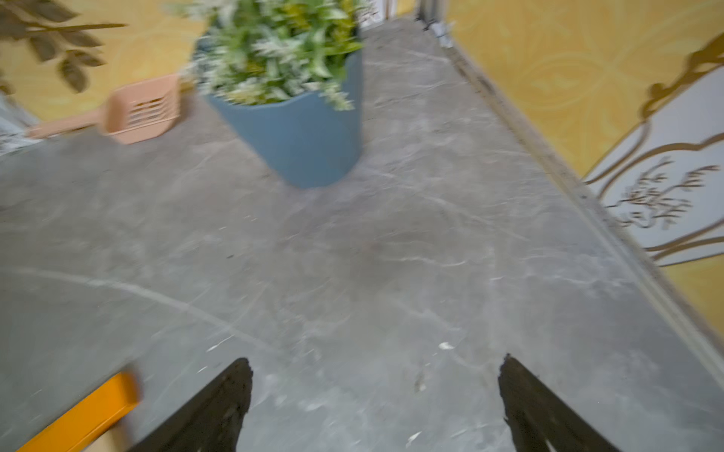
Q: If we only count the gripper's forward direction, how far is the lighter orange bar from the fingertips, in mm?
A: 51 millimeters
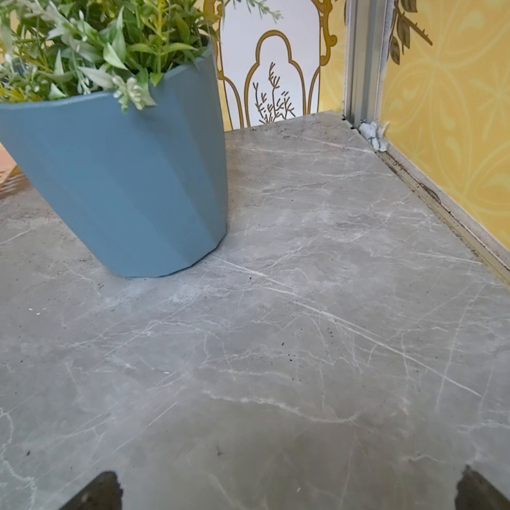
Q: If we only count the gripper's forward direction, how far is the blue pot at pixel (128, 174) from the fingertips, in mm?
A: 136 millimeters
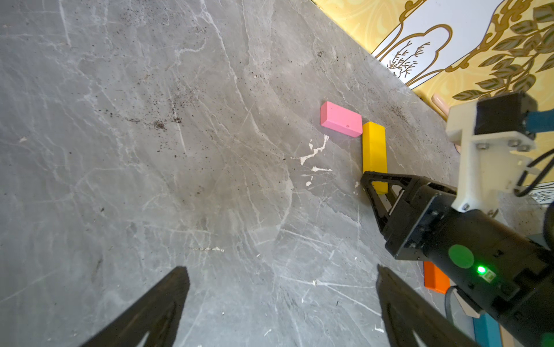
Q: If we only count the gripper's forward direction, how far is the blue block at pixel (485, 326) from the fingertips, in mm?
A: 78 millimeters
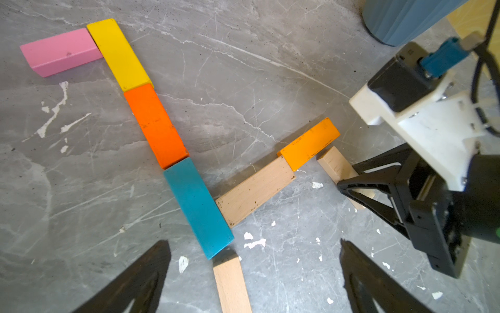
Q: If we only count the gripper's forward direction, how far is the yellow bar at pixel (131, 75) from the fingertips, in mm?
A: 144 millimeters
